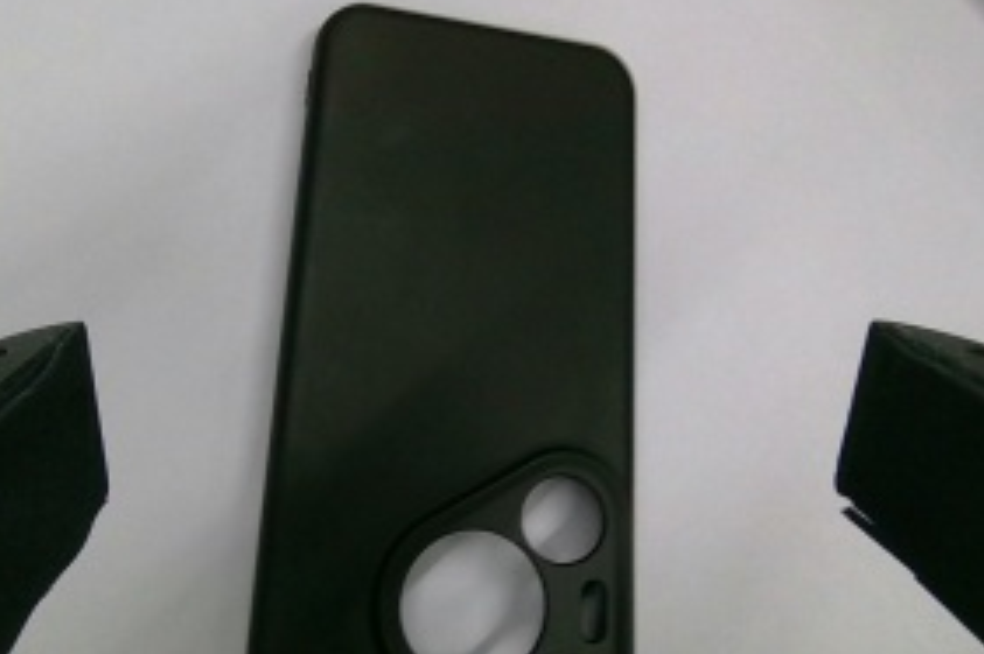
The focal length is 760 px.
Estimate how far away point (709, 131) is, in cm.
19.7
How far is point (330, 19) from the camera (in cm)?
17.4
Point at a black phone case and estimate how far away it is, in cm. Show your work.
Location: (456, 354)
Edges: (277, 385), (630, 396)
Span in pixels = √((630 - 277)² + (396 - 385)²) = 353 px
Real span ≈ 7.7 cm
Distance = focal length × real span / span in pixels = 760 × 7.7 / 353 = 16.6 cm
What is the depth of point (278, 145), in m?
0.174
